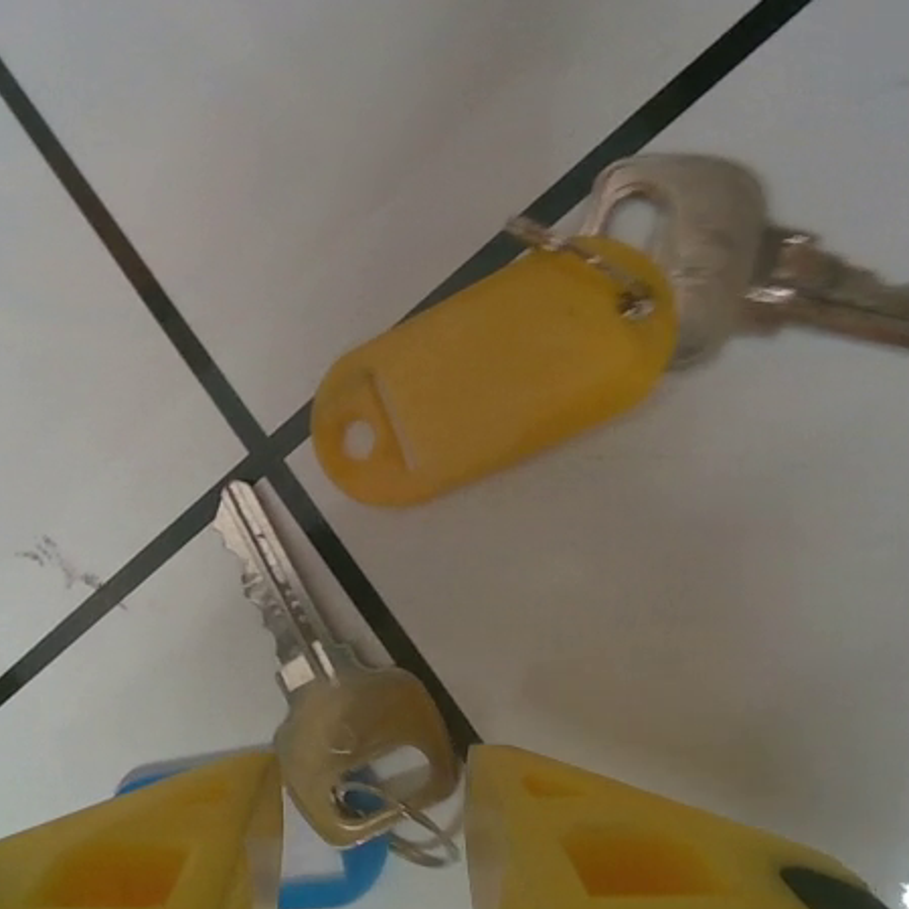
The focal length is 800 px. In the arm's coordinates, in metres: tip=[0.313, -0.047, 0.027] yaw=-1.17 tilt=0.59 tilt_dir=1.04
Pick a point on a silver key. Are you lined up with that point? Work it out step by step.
Silver key: pixel (326, 679)
Spot straight below the gripper: (414, 750)
Offset right in the image: about -0.013 m
Offset up in the image: about 0.009 m
Image right, in the arm's axes = (cos(yaw), sin(yaw)) = (cos(-1.17), sin(-1.17)) = (0.390, -0.921)
Image up, in the arm's axes = (-sin(yaw), cos(yaw)) = (0.921, 0.390)
Move = offset right * image right + offset up * image up = -0.013 * (0.390, -0.921) + 0.009 * (0.921, 0.390) = (0.003, 0.015) m
Target = tip + move = (0.313, -0.047) + (0.003, 0.015) = (0.316, -0.032) m
Length of the move = sqrt(0.003^2 + 0.015^2) = 0.015 m
Lined up (within 0.02 m)? 0.015 < 0.02, so yes
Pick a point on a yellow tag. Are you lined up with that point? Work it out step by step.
Yellow tag: pixel (499, 373)
Spot straight below the gripper: (414, 750)
Offset right in the image: about 0.012 m
Offset up in the image: about 0.049 m
Image right, in the arm's axes = (cos(yaw), sin(yaw)) = (cos(-1.17), sin(-1.17)) = (0.390, -0.921)
Image up, in the arm's axes = (-sin(yaw), cos(yaw)) = (0.921, 0.390)
Move = offset right * image right + offset up * image up = 0.012 * (0.390, -0.921) + 0.049 * (0.921, 0.390) = (0.050, 0.008) m
Target = tip + move = (0.313, -0.047) + (0.050, 0.008) = (0.363, -0.039) m
Length of the move = sqrt(0.050^2 + 0.008^2) = 0.051 m
Lined up (within 0.02 m)? 0.051 >= 0.02, so no
